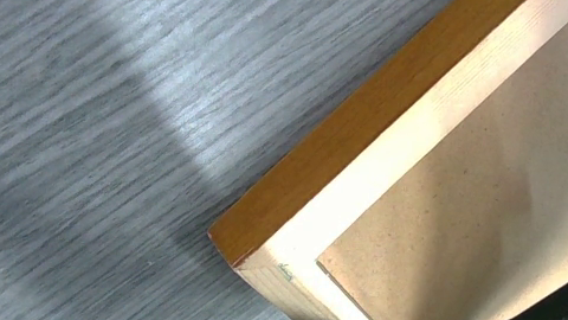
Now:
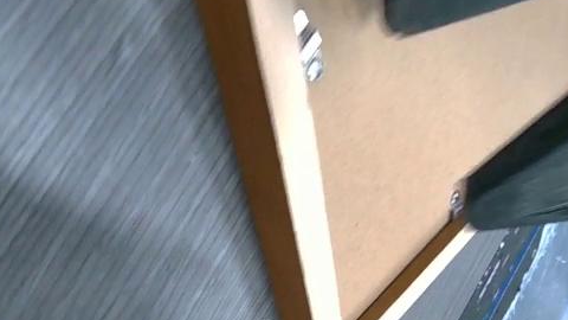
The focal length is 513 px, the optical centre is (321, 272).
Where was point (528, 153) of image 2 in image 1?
moved
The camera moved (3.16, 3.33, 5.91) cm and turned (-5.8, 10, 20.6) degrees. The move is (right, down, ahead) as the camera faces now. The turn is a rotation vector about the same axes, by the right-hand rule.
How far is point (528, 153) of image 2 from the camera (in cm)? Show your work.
In image 1: it moved, so can't triangulate
Depth ≈ 9.9 cm
